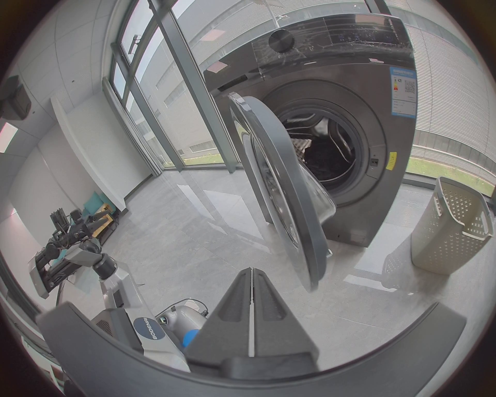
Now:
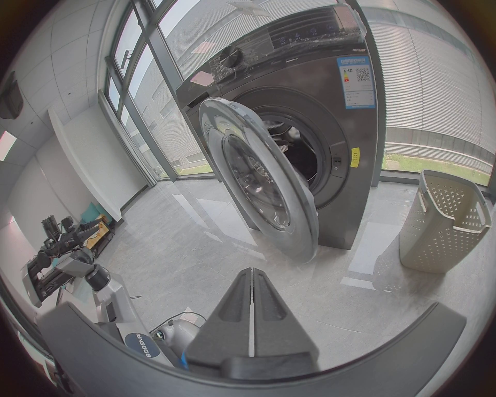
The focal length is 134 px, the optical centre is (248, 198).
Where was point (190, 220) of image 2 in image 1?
[200, 211]
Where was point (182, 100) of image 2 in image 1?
[211, 82]
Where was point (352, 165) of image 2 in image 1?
[387, 168]
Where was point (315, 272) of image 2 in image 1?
[334, 268]
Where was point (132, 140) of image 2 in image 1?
[137, 128]
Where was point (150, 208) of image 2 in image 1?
[156, 198]
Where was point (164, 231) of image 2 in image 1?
[173, 222]
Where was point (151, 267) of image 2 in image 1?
[160, 259]
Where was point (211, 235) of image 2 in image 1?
[224, 228]
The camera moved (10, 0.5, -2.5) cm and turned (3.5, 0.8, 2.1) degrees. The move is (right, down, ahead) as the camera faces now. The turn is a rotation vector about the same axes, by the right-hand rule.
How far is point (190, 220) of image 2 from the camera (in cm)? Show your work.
Same point in image 1: (200, 211)
Lens distortion: small
Corrected for the turn = (200, 211) rotated by (-3.5, -0.8, -2.1) degrees = (198, 221)
Parallax in x = 198 - 190 = 8 px, too small to triangulate
Estimated depth ≈ 122.3 cm
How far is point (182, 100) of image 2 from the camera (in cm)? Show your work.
Same point in image 1: (211, 82)
Lens distortion: too large to triangulate
Estimated depth ≈ 39.6 cm
